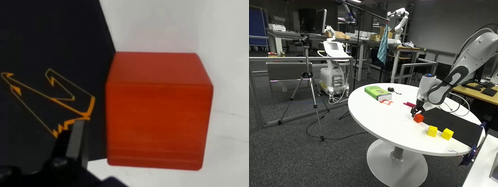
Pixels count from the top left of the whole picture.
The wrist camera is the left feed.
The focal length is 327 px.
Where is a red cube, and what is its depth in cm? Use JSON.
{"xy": [158, 125], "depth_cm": 16.3}
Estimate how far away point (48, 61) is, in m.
0.22
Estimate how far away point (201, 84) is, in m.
0.15
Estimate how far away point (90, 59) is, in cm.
21.3
